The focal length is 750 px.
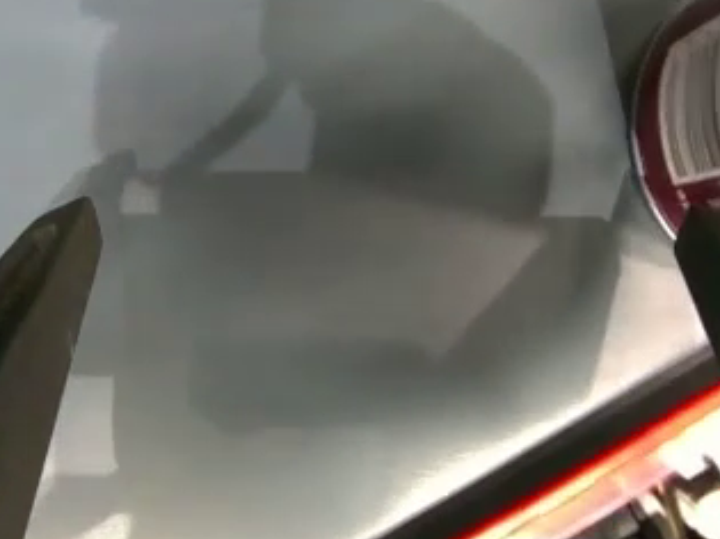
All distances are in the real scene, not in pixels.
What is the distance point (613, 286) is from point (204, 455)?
8.6 centimetres

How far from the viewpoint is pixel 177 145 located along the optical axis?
0.481 ft

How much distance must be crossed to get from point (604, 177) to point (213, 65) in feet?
0.262

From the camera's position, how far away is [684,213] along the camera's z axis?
0.127 meters

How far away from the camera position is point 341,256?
14.6cm

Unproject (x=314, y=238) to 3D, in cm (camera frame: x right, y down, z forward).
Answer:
(-0.9, -0.6, 14.6)

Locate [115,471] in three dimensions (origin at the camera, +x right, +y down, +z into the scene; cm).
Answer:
(-4.8, 4.0, 14.5)

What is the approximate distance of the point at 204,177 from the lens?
14.7cm

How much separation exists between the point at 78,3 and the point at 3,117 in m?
0.028

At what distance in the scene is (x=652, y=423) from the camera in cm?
14.3

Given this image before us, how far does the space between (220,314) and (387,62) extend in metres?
0.059

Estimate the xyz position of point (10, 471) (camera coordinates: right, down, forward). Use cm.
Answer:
(-4.4, 2.5, 9.2)

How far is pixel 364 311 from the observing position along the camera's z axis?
14.5 centimetres

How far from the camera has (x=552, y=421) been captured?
143 mm

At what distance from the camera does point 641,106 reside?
14.4 cm

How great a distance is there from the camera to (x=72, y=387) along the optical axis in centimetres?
14.6

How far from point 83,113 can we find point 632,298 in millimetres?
114
